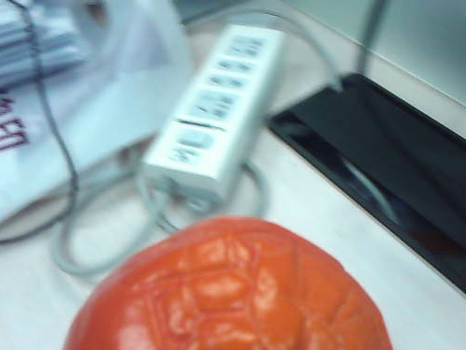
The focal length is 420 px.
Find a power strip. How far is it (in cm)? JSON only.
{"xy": [196, 158], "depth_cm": 29.5}
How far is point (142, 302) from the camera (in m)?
0.07
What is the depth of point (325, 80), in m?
0.41
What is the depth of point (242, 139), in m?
0.33
